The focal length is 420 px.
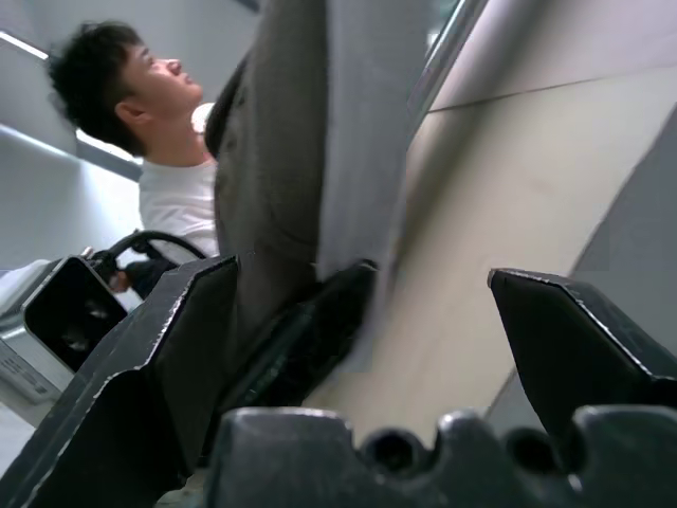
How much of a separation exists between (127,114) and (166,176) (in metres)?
0.147

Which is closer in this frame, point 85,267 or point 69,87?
point 85,267

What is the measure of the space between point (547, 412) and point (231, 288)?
72mm

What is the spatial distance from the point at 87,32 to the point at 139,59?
3.95 inches

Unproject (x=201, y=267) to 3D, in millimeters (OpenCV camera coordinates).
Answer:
(-27, 3, 85)

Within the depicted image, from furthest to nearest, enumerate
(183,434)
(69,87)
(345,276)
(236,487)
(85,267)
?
(69,87)
(85,267)
(345,276)
(183,434)
(236,487)

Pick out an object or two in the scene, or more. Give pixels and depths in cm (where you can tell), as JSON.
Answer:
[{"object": "shoe", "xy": [286, 137]}, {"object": "person", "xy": [126, 107], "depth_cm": 82.1}]

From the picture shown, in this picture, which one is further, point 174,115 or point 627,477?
point 174,115

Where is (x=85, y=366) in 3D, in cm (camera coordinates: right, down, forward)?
(-3.7, 1.7, 6.1)

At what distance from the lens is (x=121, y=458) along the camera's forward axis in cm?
5.8

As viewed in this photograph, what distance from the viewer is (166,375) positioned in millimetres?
61

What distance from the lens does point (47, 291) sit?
5.76 inches

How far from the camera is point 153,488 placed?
0.064 m

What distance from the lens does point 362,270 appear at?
0.114 meters

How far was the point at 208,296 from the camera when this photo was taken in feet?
0.266

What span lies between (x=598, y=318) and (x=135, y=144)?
3.100 ft

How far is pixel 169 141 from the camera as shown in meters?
0.873

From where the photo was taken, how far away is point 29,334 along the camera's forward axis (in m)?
0.135
